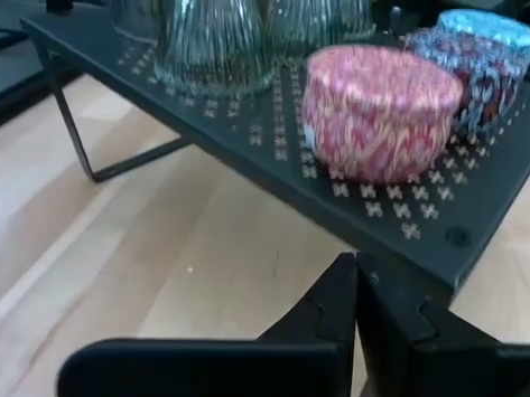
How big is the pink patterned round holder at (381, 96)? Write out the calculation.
Real span: about 5.6 cm
Edges: (302, 105), (450, 124)
Apparent span = sqrt((450 - 302)^2 + (124 - 105)^2) = 149 px
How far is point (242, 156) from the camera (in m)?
0.153
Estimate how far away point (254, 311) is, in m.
0.251
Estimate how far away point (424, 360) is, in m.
0.053
